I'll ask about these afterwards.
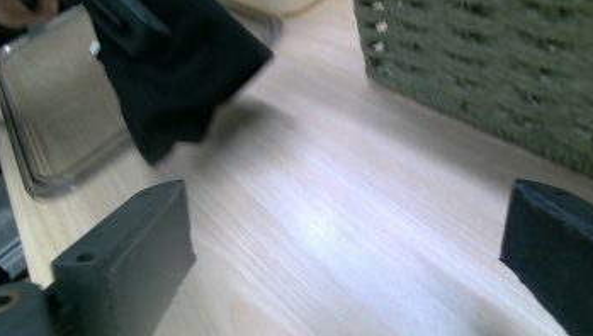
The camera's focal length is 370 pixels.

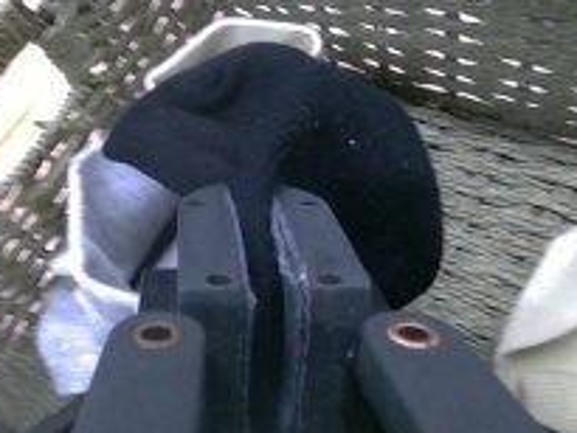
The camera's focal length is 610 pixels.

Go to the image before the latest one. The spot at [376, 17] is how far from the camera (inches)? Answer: approx. 6.8 inches
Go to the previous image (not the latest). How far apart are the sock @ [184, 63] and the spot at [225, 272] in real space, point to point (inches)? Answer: approx. 4.0 inches
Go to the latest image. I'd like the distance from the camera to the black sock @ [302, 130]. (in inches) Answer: approx. 5.0 inches
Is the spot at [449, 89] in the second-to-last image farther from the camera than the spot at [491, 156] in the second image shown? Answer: no
